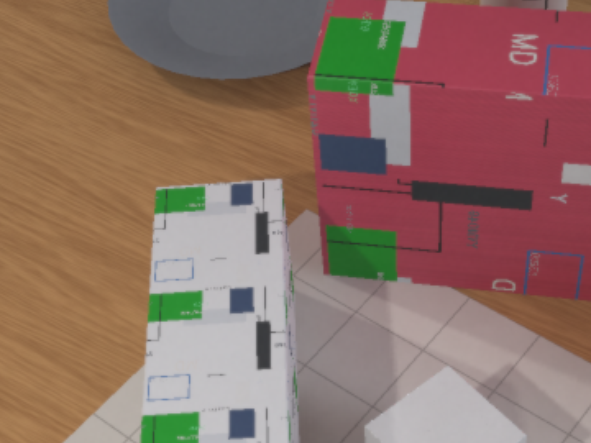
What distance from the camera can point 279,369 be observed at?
1.967ft

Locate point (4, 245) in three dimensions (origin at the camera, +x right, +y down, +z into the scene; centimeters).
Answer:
(-18.0, 1.5, 79.4)

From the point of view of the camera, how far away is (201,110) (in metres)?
0.865

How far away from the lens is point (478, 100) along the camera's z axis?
635 mm

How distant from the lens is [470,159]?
666 millimetres

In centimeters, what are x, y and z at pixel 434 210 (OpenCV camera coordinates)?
(7.6, -0.6, 70.0)

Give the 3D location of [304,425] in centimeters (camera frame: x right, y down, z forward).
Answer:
(0.5, 11.0, 68.9)

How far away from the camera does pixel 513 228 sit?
0.699 m

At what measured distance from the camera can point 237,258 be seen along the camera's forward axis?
648 mm

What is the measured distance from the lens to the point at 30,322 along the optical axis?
0.752 meters

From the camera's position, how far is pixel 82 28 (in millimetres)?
933

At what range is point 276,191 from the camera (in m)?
0.678
